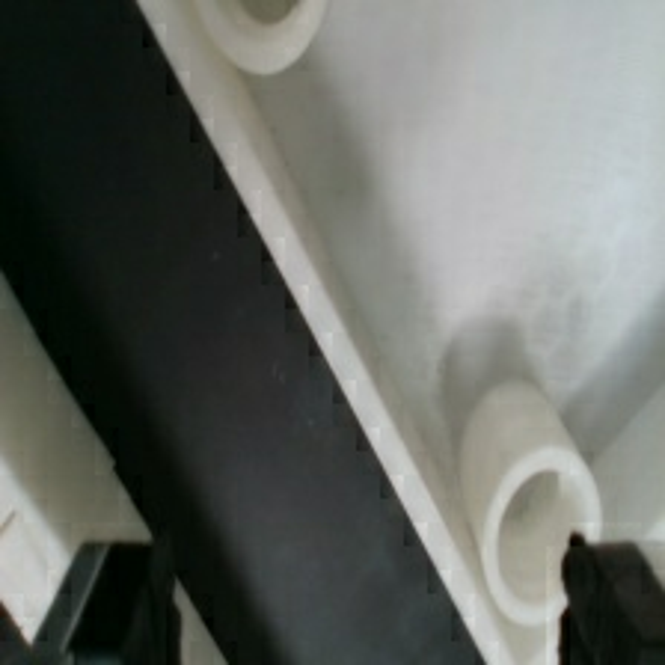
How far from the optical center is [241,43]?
4.06 inches

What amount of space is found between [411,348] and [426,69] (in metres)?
0.05

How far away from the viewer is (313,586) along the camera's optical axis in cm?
16.5

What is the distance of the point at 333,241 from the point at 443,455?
0.05 m

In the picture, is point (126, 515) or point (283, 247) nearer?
point (283, 247)

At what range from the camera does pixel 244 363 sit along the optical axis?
149 mm

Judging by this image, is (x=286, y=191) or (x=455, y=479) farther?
(x=455, y=479)

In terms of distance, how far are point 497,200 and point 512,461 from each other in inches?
1.68

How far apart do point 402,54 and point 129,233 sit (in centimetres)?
8.5

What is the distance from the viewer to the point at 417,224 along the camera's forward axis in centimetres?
13.8

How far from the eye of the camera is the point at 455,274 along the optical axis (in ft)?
0.47

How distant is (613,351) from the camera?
0.15 metres

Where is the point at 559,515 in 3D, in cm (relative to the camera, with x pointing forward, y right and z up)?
(14.2, 6.7, -3.2)

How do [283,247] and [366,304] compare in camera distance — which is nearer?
[283,247]

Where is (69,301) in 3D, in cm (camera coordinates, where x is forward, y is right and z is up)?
(14.4, -8.2, 0.4)

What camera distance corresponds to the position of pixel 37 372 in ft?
0.47

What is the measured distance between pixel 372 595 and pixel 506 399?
0.06 m

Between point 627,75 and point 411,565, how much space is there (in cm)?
10.8

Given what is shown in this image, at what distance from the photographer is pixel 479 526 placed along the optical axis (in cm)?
13.2

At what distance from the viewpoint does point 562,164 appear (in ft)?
0.45

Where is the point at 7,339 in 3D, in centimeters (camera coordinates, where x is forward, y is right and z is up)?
(13.8, -9.7, -0.2)
